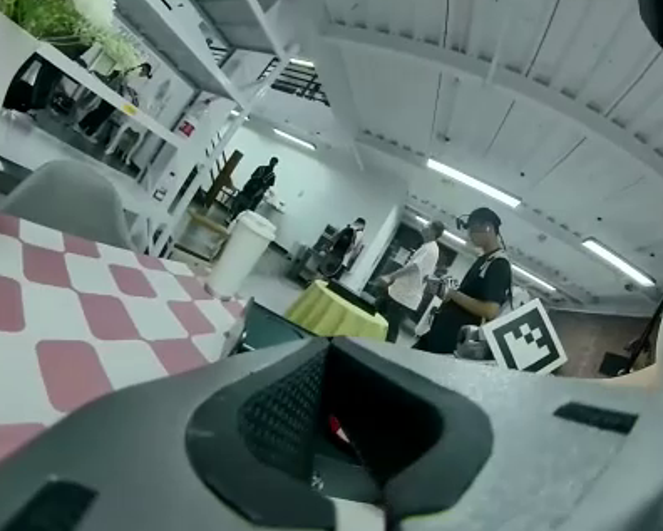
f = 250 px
The range from the camera to the point at (469, 111) is 7.0 ft.
Looking through the camera, the point at (275, 144) is about 16.6 ft away.
Measured from the camera, the point at (395, 46) is 5.4 ft away.
The point at (206, 330) lies at roughly 1.3 ft from the camera.
